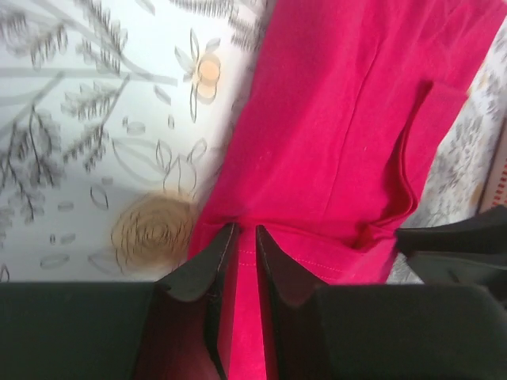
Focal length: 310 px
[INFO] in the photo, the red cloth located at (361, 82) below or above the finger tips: above
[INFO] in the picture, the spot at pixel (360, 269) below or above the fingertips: below
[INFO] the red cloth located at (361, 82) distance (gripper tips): 107 millimetres
